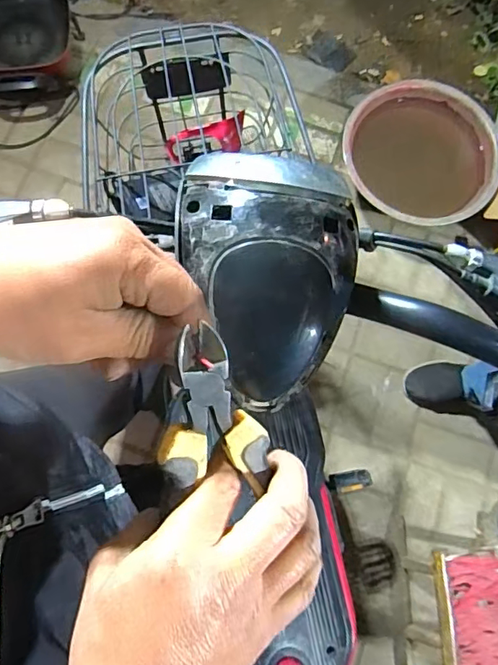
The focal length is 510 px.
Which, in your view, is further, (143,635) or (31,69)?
(31,69)

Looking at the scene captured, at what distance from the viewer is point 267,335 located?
263 mm

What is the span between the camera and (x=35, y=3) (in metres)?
1.349

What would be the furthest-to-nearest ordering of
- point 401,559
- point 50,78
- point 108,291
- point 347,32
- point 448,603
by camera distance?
1. point 347,32
2. point 50,78
3. point 401,559
4. point 448,603
5. point 108,291

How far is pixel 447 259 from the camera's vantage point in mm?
342

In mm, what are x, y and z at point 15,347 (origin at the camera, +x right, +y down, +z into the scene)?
(-99, 6, 216)

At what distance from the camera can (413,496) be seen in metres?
1.217

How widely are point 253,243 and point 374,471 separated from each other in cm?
107.1

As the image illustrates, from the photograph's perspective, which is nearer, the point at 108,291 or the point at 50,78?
the point at 108,291

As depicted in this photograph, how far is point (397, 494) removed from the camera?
3.985 feet

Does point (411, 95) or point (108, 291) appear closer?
point (108, 291)

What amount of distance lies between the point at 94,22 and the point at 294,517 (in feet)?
5.318

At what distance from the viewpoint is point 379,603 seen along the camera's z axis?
1169mm

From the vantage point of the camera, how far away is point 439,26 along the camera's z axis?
56.28 inches

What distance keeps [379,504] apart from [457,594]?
0.285 metres

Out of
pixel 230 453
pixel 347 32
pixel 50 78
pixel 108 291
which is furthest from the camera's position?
pixel 347 32

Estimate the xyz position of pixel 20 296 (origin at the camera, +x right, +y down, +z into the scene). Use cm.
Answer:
(-9.2, -1.5, 20.4)

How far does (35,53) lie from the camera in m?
1.373

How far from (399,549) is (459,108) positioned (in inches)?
42.27

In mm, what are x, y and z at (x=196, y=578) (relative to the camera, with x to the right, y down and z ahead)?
(-22, 101, 222)

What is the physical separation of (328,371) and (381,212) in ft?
1.394

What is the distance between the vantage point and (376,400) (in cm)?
123.2

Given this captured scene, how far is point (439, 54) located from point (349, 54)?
0.263 metres
